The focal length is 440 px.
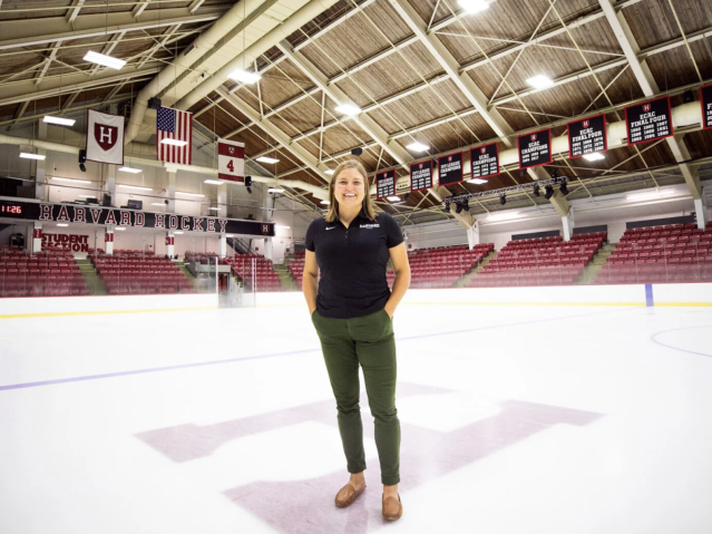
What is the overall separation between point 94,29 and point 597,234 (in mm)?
23530

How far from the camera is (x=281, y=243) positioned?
112ft

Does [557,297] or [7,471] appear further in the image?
[557,297]

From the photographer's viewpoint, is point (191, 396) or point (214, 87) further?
point (214, 87)

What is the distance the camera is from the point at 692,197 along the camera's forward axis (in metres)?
21.2

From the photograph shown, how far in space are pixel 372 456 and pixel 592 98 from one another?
1900 centimetres

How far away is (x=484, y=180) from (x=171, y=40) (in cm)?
1564

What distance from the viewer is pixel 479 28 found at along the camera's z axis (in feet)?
50.6

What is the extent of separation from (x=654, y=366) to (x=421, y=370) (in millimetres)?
2479

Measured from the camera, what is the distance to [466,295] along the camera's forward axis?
65.5 ft

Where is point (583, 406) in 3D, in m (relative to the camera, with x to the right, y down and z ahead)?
(1.70, 1.04, 3.29)

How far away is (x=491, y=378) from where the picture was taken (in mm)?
4351

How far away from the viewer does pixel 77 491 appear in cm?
206

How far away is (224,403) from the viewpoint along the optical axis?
3.66 metres

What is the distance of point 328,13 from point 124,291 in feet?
43.3

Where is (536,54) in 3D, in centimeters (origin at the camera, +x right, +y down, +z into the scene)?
(649, -765, 1583)

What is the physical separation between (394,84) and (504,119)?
5097 millimetres

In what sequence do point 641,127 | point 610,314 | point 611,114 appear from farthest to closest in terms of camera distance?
point 611,114 > point 641,127 > point 610,314

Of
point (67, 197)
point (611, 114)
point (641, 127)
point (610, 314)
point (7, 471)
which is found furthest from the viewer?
point (67, 197)

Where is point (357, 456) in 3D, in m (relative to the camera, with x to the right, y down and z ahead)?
(0.01, 0.86, 2.00)

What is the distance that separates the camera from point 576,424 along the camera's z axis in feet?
9.44

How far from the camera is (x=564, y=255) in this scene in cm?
2116

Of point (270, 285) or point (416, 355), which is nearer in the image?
point (416, 355)
